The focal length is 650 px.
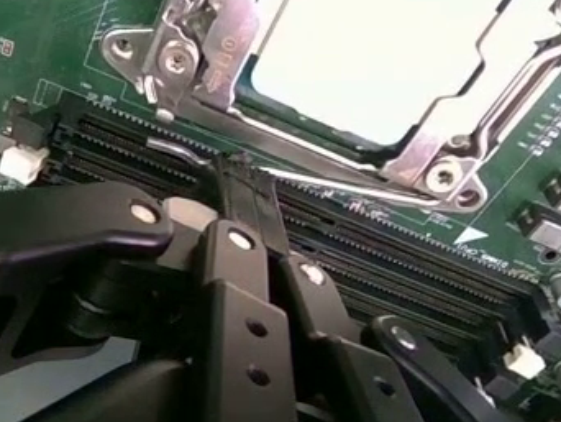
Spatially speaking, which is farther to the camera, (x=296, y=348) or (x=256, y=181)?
(x=256, y=181)

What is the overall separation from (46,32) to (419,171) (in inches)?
3.67

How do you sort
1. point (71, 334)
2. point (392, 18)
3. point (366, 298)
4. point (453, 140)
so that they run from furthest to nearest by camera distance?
1. point (366, 298)
2. point (453, 140)
3. point (392, 18)
4. point (71, 334)

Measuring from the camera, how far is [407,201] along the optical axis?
0.571ft

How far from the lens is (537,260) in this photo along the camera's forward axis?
188 millimetres

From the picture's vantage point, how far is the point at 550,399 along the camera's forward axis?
0.223 metres

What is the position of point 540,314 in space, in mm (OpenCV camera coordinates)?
(68, 28, 183)

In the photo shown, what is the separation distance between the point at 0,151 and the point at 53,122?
2.0 centimetres

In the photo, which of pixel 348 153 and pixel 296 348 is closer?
pixel 296 348

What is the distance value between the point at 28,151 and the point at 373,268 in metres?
0.096

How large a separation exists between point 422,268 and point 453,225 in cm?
1.5

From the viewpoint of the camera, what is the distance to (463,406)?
11.1 cm

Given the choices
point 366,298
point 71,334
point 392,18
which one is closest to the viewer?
point 71,334

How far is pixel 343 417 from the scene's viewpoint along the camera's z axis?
0.094m

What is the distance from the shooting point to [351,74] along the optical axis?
14.5cm

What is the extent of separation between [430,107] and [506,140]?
26 millimetres

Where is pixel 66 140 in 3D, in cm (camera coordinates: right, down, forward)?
(-4.9, -1.6, 14.4)

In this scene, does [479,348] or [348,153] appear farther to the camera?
[479,348]

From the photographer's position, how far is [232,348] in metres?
0.087

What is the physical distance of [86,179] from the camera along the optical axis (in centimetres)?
16.2

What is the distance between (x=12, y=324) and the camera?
9.3 cm

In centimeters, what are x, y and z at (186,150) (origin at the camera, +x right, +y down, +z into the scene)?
(-2.3, -1.5, 16.0)

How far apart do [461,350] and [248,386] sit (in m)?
0.134
